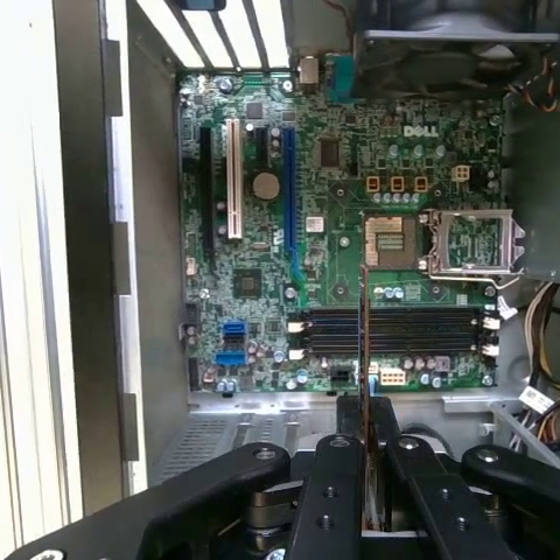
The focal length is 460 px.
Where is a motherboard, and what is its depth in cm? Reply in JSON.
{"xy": [313, 183], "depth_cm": 35.2}
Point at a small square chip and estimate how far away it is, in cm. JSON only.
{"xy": [249, 279], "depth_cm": 35.6}
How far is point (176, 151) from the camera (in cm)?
34.6
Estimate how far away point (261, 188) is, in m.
0.34
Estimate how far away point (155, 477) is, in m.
0.27
